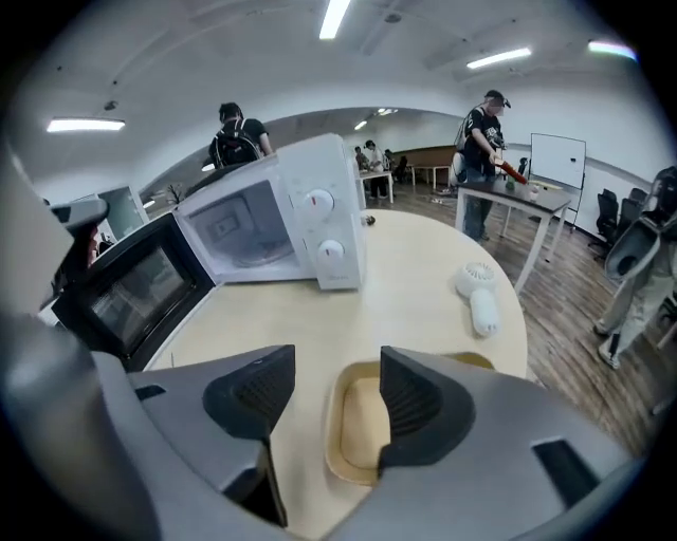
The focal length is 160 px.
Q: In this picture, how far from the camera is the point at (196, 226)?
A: approx. 0.336 m
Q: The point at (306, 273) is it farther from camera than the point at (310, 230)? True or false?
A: true
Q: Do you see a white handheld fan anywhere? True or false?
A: true
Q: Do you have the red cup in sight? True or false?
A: false
